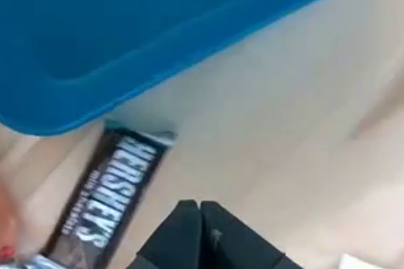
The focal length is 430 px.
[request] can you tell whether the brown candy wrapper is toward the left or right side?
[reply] left
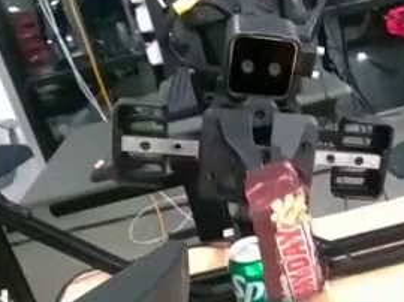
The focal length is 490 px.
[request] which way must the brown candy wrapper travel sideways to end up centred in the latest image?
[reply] left
